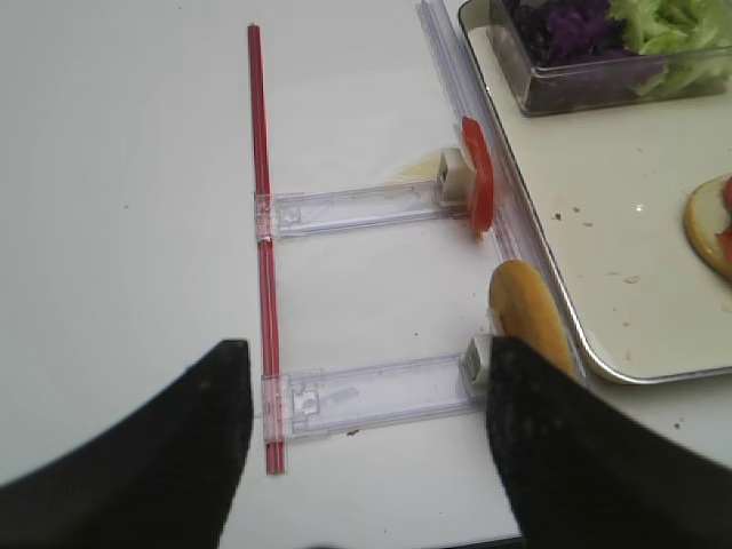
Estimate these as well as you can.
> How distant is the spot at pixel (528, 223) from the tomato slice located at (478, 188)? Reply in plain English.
Roughly 5.7 cm.
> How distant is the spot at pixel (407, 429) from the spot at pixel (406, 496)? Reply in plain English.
Roughly 3.5 cm.
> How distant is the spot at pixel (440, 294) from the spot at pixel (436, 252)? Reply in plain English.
Roughly 3.3 cm.
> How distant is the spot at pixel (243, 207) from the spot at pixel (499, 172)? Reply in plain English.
Roughly 19.2 cm.
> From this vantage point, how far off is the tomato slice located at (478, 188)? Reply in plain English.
Its depth is about 35.8 cm.
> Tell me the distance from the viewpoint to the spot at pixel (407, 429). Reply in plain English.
32.1 cm or so.
